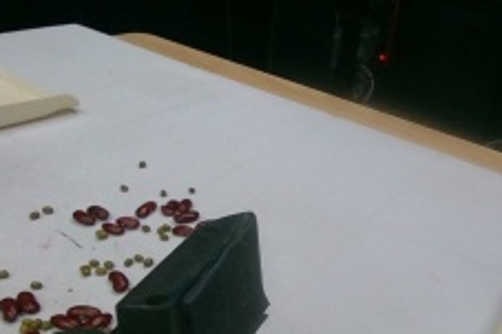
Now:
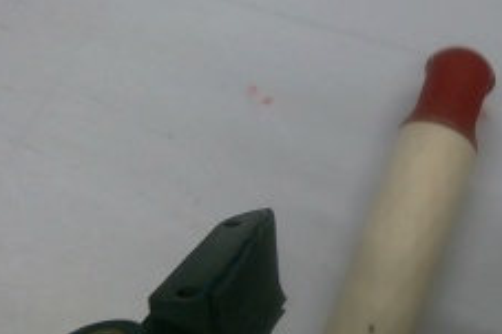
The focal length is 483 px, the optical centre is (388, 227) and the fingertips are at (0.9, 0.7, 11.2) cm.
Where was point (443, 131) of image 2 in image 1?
out of view
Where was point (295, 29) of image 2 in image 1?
[452, 254]
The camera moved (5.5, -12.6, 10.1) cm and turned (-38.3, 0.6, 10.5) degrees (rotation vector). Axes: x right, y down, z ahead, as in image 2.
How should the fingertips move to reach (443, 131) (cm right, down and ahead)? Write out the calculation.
In image 1: out of view, so can't triangulate
Estimated depth ≈ 13.9 cm
Right of the camera = (x - centre x) * depth / focal length = (443 - 388) * 13.9 / 483 = 1.6 cm
Down from the camera = (y - centre y) * depth / focal length = (131 - 227) * 13.9 / 483 = -2.8 cm
Offset = (right, down, depth) - fingertips = (1.6, -2.8, 13.9) - (0.9, 0.7, 11.2) = (0.7, -3.5, 2.7) cm
Between the fingers? no
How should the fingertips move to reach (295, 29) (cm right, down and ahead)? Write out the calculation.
In image 1: (452, 254)
Lens distortion: small
With the camera's turn undone = (452, 254) rotated by (38.3, -0.6, -10.5) degrees = (430, -126)
Parallax in y = -126 - 29 = -155 px
Pixels from centre = -126 - 227 = -353 px
Depth = (focal length * move down - pixels from centre * move ahead) / parallax = (483 * (-12.6) - (-353) * 10.1) / (-155) = (-6085.8 - (-3565.3)) / (-155) = -2520.5 / (-155) = 16.3 cm
Right of the camera = (x - centre x) * depth / focal length = (295 - 388) * 16.3 / 483 = -3.1 cm
Down from the camera = (y - centre y) * depth / focal length = (29 - 227) * 16.3 / 483 = -6.7 cm
Offset = (right, down, depth) - fingertips = (-3.1, -6.7, 16.3) - (0.9, 0.7, 11.2) = (-4.0, -7.4, 5.1) cm
Between the fingers? no
